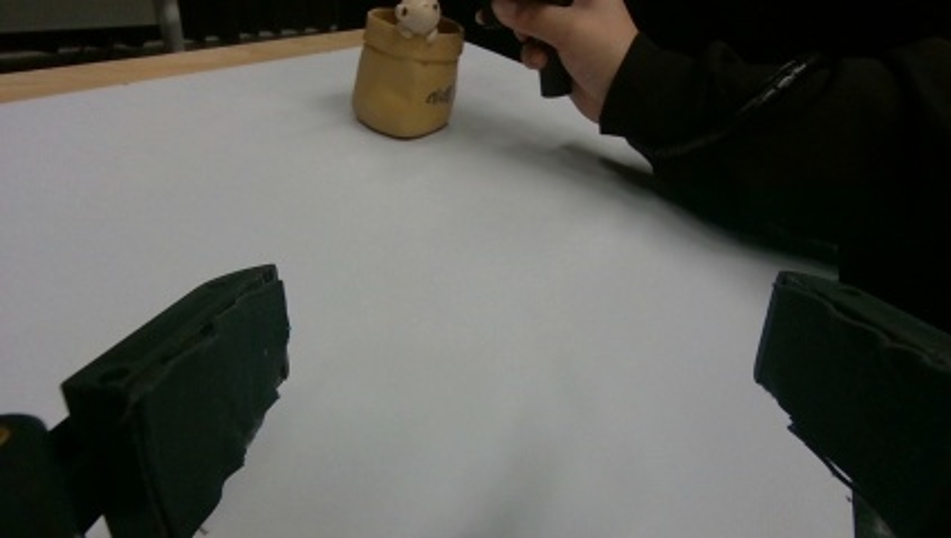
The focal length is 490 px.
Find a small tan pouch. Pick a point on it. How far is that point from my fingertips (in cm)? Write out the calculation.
Where the fingertips would meet: at (517, 301), depth: about 11.4 cm
Small tan pouch: at (404, 88), depth: about 35.5 cm
Forward = object depth - fingertip depth = 35.5 - 11.4 = 24.1 cm
Right of the fingertips: about -6.1 cm
Down from the fingertips: about -14.0 cm
Total distance = sqrt(forward^2 + right^2 + down^2) = sqrt(24.1^2 + (-6.1)^2 + (-14.0)^2) = 28.5 cm
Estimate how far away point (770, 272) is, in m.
0.34
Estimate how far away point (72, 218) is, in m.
0.24
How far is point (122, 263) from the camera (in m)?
0.22
